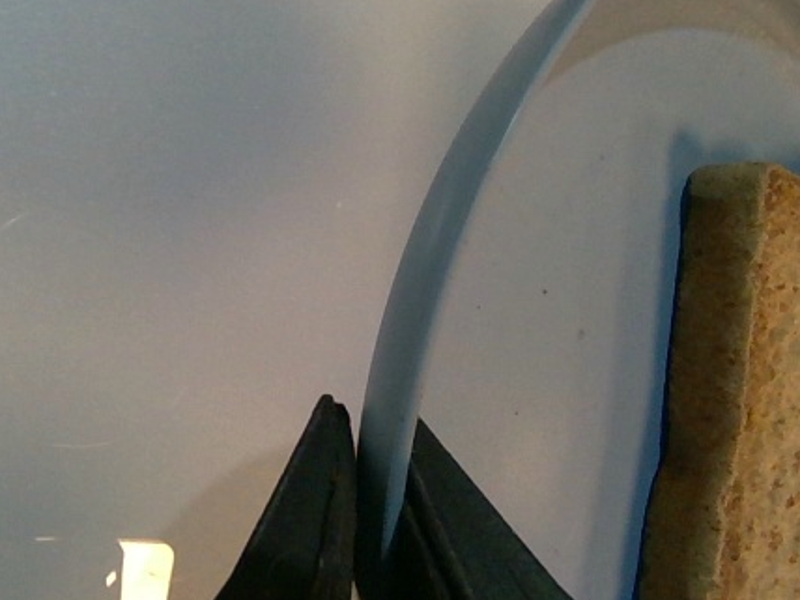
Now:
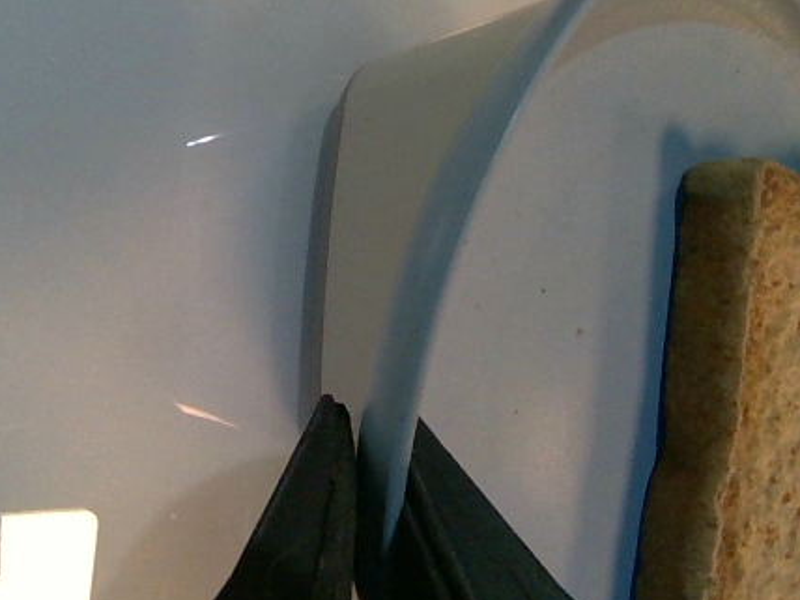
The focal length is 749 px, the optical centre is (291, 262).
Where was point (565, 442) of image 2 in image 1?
moved
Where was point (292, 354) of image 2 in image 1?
hidden
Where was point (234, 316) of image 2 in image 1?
hidden
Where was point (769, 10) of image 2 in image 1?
moved
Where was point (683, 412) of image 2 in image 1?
moved
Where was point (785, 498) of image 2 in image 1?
moved
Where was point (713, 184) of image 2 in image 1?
moved
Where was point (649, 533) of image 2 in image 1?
moved
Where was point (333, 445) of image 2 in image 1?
on the gripper
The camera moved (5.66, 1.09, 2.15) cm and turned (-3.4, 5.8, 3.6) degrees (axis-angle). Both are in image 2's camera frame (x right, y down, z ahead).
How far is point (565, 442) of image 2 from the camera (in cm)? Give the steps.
In image 1: it moved, so can't triangulate
Depth by eye ≈ 13.1 cm
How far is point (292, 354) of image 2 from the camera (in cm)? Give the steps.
In image 1: hidden, so can't triangulate
Depth by eye ≈ 43.2 cm
